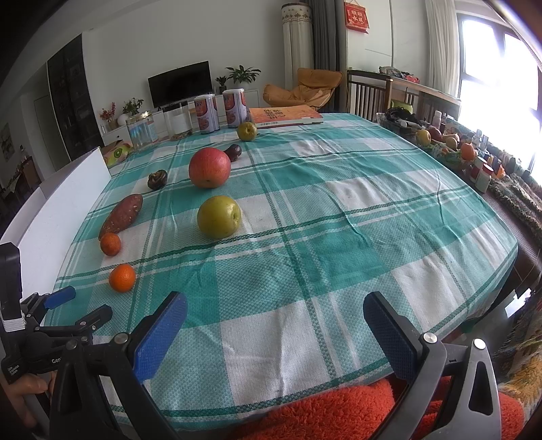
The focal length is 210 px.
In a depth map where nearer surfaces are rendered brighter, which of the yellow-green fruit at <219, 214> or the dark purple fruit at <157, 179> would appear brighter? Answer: the yellow-green fruit
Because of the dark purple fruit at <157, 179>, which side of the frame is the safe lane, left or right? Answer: right
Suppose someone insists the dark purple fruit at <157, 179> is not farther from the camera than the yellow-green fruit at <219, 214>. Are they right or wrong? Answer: wrong
